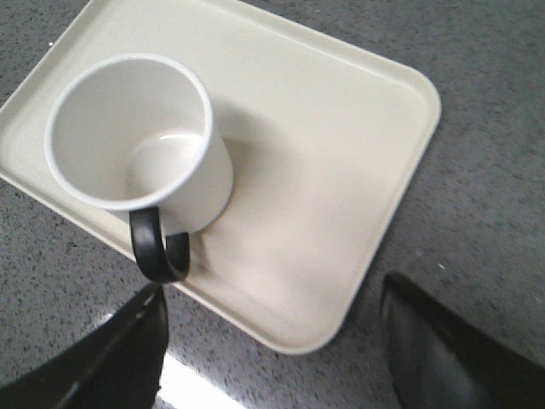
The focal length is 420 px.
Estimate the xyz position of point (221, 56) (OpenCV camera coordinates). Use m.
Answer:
(-0.040, -0.114, 0.349)

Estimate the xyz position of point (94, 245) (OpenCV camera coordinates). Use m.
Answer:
(-0.126, 0.037, 0.305)

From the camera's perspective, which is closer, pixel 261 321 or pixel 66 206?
pixel 261 321

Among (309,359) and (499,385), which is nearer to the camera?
(499,385)

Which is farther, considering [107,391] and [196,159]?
[196,159]

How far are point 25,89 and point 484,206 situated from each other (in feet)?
1.19

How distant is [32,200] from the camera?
0.32 meters

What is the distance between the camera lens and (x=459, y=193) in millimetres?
293

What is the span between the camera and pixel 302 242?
28.9 cm

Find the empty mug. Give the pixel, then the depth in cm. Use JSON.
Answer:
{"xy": [140, 141], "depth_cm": 32.3}

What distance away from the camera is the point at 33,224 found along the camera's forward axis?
0.32 metres

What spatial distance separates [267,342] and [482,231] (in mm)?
160

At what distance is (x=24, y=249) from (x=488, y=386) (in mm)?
324

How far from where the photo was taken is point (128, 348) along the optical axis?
8.6cm

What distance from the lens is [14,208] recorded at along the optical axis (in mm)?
322

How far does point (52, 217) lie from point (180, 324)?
0.425ft

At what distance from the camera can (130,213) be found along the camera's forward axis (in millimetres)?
223

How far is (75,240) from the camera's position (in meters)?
0.31
